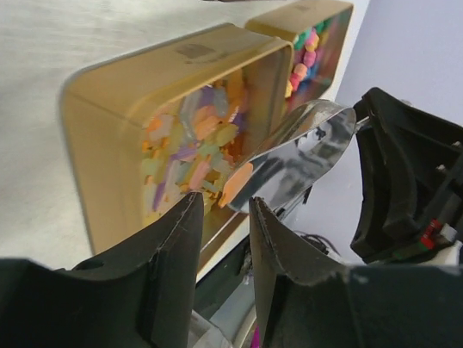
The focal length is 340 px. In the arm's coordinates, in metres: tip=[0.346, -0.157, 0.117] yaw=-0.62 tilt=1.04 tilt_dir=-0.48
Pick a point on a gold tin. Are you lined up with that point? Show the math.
Gold tin: pixel (113, 98)
Where the gripper would land if lowered straight down: (120, 152)
Gap right in the image ≈ 0.013 m (as if seen from straight overhead; perspective puts the point's pixel left of the landing spot)
Gap up in the image ≈ 0.022 m
Image right, in the arm's axes = (cos(yaw), sin(yaw)) = (cos(-0.62), sin(-0.62)) = (0.814, -0.581)
Image up, in the arm's axes = (-sin(yaw), cos(yaw)) = (0.581, 0.814)
Move = gap right × image right + gap up × image up = 0.013 × (0.814, -0.581) + 0.022 × (0.581, 0.814) = (0.023, 0.010) m
Target = tip + move = (0.346, -0.157) + (0.023, 0.010) = (0.369, -0.147) m
Distance to move = √(0.023² + 0.010²) = 0.025 m
Lined up (within 0.02 m)? 0.025 ≥ 0.02, so no
